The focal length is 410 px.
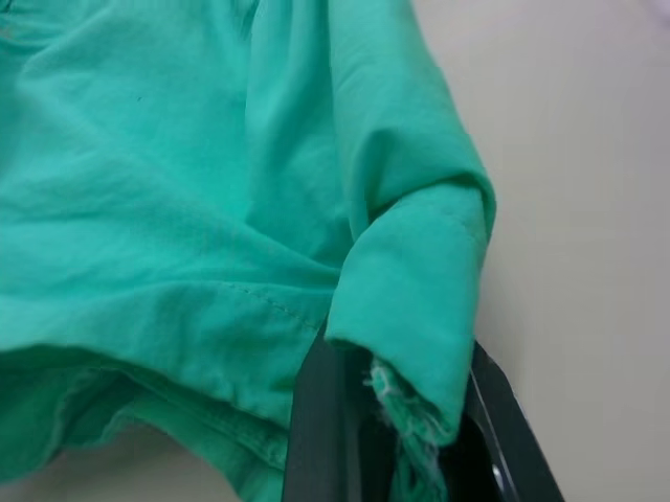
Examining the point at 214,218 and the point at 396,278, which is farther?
the point at 214,218

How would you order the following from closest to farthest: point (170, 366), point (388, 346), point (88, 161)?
point (388, 346)
point (170, 366)
point (88, 161)

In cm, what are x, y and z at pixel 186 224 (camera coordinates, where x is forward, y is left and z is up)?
(10.8, 3.9, 0.7)

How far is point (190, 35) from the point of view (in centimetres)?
16.3

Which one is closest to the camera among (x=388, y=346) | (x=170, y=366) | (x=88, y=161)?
(x=388, y=346)

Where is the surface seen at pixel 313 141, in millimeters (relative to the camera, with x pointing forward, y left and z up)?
(113, 6, 30)

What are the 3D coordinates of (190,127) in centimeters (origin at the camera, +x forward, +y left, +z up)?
(14.2, 5.0, 4.3)

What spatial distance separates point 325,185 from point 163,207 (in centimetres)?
4.6

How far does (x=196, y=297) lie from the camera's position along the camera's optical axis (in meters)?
0.086

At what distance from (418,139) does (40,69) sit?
0.581ft

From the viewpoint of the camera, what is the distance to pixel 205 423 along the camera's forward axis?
0.281 ft

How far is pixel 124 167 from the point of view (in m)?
0.130

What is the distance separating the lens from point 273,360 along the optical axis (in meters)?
0.084

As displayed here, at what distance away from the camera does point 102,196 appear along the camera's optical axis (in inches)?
4.98

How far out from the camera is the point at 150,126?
145 millimetres

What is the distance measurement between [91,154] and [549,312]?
0.150 meters

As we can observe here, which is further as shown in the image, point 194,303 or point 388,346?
point 194,303

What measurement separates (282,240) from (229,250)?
1.3 centimetres

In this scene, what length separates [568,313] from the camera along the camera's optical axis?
4.14 inches

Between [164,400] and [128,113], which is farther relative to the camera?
[128,113]

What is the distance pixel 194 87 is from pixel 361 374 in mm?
133

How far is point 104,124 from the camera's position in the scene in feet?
0.488
